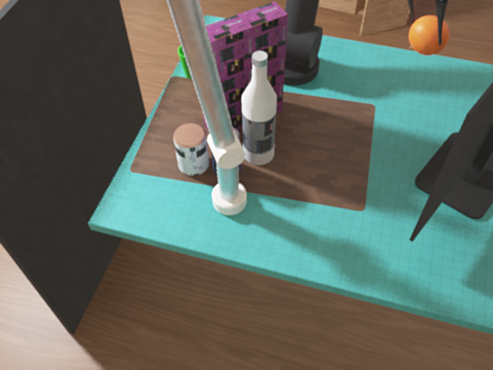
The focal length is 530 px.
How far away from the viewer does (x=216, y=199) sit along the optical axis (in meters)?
1.17

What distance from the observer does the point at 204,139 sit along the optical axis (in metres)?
1.18

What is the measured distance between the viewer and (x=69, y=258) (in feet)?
5.79

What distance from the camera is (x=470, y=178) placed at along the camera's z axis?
47.59 inches

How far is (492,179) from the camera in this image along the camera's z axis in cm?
122.6

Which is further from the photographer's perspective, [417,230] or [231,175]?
[231,175]

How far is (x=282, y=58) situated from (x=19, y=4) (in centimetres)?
63.4

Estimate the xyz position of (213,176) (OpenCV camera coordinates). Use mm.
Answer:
(-78, -19, 1253)

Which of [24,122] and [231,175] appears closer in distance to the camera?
[231,175]

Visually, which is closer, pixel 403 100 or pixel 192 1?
pixel 192 1

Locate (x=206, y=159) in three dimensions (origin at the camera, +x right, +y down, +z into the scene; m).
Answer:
(-0.095, -0.061, 1.232)

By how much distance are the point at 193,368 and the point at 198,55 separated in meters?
1.33

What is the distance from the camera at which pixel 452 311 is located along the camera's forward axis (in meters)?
1.04

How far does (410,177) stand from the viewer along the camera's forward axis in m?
1.25

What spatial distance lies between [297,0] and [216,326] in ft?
3.91

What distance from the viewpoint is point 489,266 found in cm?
110.3

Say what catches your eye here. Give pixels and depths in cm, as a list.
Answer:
- can (191, 149): 117.3 cm

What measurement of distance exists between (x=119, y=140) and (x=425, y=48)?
123.9 cm
